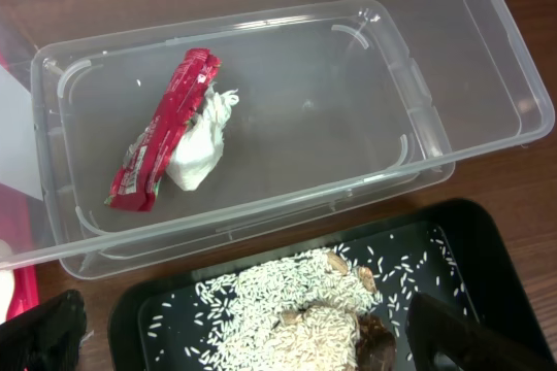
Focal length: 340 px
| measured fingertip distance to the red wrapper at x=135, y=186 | 134mm |
